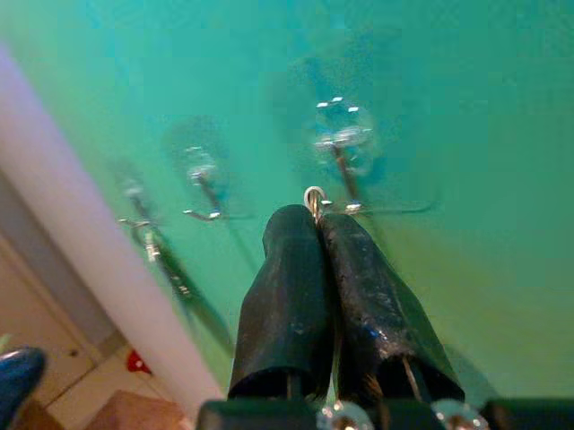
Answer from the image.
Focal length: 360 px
Prompt: Need the closer of the surface at (253, 224) and the hook at (338, 147) to the camera.
A: the surface at (253, 224) B: the hook at (338, 147)
Response: B: the hook at (338, 147)

Prompt: What's the 3D distance the hook at (338, 147) to the surface at (386, 235)?
A: 15 centimeters B: 33 centimeters C: 7 centimeters D: 3 centimeters
Response: D: 3 centimeters

Prompt: Can you estimate how far the surface at (472, 377) is from the surface at (253, 224)?
A: 10 centimeters B: 26 centimeters C: 16 centimeters
Response: A: 10 centimeters

